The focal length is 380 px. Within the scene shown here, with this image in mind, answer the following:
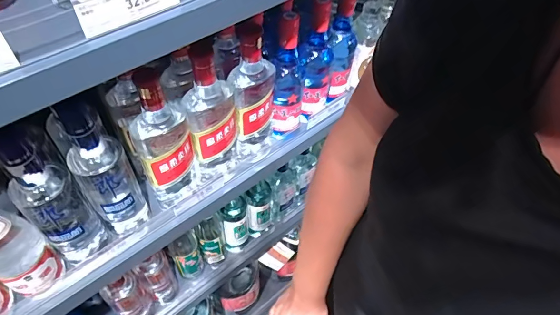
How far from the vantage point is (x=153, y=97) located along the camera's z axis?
1.541 ft

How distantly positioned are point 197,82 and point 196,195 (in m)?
0.208

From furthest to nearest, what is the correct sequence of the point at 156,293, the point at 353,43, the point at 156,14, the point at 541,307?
1. the point at 156,293
2. the point at 353,43
3. the point at 156,14
4. the point at 541,307

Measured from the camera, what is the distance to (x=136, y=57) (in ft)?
1.225

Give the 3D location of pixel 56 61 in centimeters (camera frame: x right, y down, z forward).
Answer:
(-19.7, -8.4, 32.4)

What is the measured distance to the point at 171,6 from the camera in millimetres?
386

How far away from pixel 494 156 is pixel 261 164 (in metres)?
0.498

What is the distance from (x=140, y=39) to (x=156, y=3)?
0.136ft

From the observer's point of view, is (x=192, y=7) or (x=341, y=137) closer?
(x=192, y=7)

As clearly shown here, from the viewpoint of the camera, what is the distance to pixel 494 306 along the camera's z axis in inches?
9.30

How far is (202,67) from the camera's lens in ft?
1.632

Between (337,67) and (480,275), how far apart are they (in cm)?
55.2

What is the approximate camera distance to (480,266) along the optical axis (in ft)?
0.792

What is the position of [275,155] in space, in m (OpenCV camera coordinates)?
(-0.010, -0.004, 0.719)

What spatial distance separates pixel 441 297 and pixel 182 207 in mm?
453

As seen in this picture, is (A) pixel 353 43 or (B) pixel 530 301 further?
(A) pixel 353 43

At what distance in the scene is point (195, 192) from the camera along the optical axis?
2.055 feet

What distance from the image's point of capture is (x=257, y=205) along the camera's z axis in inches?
34.64

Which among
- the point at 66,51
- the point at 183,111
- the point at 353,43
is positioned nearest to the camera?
the point at 66,51

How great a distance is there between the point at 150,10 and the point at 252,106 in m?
0.258

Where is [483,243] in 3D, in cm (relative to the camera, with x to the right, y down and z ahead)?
(12.6, 5.3, 23.9)

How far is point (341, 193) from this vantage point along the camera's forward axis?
0.483 m

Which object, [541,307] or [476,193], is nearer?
[541,307]
